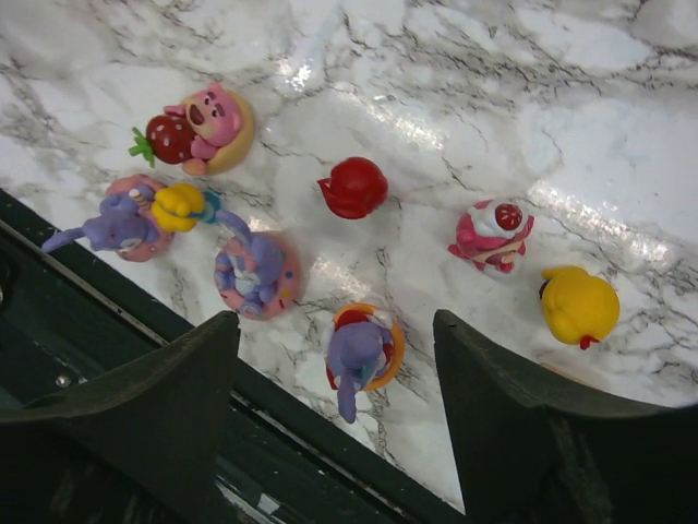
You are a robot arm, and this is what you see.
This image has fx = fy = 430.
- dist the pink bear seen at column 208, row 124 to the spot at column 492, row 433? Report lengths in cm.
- about 25.2 cm
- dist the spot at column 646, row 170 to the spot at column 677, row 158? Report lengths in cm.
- about 1.6 cm
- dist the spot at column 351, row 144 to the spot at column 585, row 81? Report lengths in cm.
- about 14.3 cm
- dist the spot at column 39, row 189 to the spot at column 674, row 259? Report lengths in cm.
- about 46.6 cm
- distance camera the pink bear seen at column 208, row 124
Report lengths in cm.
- about 26.9 cm
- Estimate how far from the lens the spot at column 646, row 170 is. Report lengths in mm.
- about 241 mm
